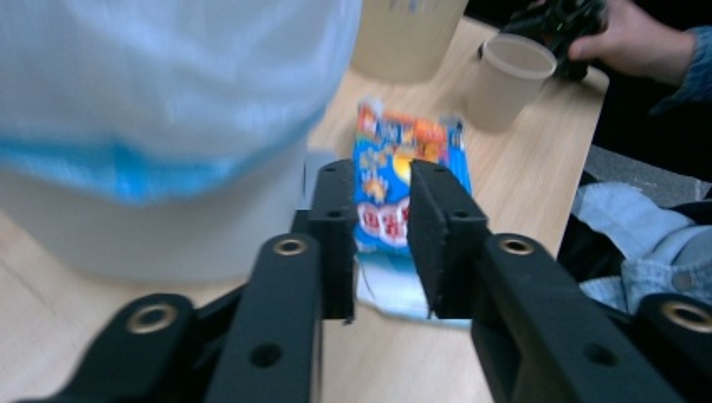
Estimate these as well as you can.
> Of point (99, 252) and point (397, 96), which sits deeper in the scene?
Point (397, 96) is further away.
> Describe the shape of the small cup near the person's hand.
The cup is round with an open top and tapers toward its base.
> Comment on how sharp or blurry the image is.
The image is soft and somewhat blurry overall.
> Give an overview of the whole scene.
A black two-jawed gripper reaches over a light wooden table toward a colourful, mostly blue packet. A large white container lined with a bag stands on the left, with another container and a small cup farther back. At the right, a person's hand is by a dark object, and some denim clothing is visible.
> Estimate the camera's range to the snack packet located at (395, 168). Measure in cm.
It's roughly 31.4 cm from the lens.
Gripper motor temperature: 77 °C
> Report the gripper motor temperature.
The gripper motor temperature is 77 °C.
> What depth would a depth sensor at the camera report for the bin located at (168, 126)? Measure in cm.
I'd estimate 11.7 cm.
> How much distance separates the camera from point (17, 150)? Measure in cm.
That's 12.2 cm.
